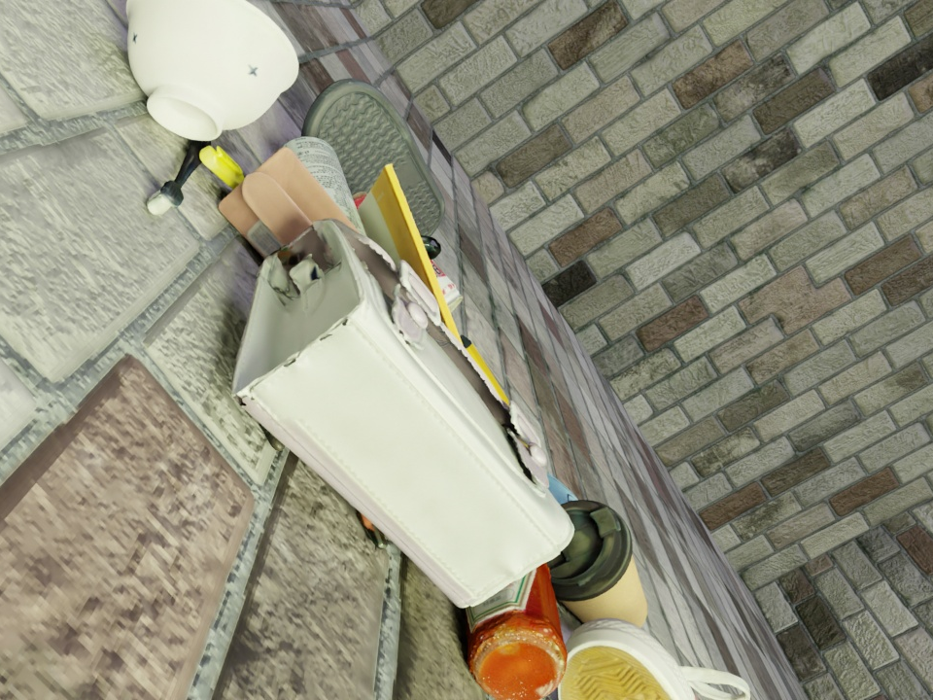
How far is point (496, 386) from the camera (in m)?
1.04
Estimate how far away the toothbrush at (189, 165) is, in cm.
57.4
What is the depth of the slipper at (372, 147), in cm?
93.0
